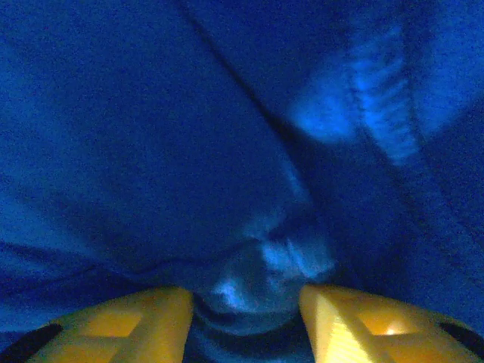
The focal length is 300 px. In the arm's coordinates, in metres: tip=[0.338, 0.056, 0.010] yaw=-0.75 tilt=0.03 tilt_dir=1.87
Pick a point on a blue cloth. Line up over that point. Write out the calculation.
Blue cloth: pixel (189, 136)
Going straight down, the gripper lands at: (247, 294)
Gap right in the picture ≈ -0.012 m
Gap up in the picture ≈ 0.052 m
Picture right, in the arm's axes = (cos(yaw), sin(yaw)) = (cos(-0.75), sin(-0.75)) = (0.732, -0.682)
Picture up, in the arm's axes = (-sin(yaw), cos(yaw)) = (0.682, 0.732)
Move = gap right × picture right + gap up × picture up = -0.012 × (0.732, -0.682) + 0.052 × (0.682, 0.732) = (0.027, 0.046) m
Goal = tip + move = (0.338, 0.056) + (0.027, 0.046) = (0.365, 0.102) m
Length of the move = √(0.027² + 0.046²) = 0.053 m
Lined up to begin with (within 0.02 m)? 0.053 ≥ 0.02, so no
